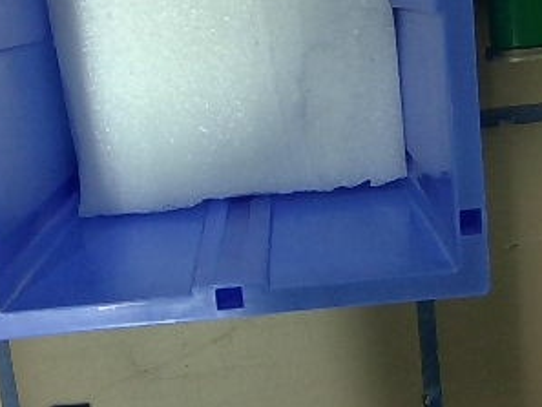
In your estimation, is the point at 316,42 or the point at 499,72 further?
the point at 499,72

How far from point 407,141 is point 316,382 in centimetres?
15.7

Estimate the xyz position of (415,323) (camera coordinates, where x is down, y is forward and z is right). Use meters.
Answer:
(0.067, 0.482, 0.081)

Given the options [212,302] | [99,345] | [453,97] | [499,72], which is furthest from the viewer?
[99,345]

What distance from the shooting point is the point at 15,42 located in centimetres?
36.3

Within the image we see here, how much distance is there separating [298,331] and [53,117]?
0.181 m

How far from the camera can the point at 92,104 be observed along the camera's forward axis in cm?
41.6

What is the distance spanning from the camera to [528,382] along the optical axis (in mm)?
492

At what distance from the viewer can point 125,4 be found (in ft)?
1.327

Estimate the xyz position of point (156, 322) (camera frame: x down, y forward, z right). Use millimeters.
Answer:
(45, 333, -44)

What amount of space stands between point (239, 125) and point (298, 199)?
48 millimetres

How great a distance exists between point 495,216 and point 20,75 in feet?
0.854

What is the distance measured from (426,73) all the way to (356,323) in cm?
18.2

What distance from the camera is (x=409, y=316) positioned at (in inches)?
18.95

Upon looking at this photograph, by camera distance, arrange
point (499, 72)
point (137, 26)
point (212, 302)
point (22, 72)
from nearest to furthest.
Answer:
point (212, 302) → point (22, 72) → point (137, 26) → point (499, 72)

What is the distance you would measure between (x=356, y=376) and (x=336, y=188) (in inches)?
4.76

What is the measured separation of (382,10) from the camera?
407 millimetres

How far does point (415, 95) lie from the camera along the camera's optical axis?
0.383 metres

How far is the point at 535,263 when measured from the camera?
0.474 meters

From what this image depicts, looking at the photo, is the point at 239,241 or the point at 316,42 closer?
the point at 239,241

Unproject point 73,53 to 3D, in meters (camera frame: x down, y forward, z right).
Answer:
(-0.073, 0.410, -0.096)

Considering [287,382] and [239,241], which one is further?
[287,382]

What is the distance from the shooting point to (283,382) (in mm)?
491
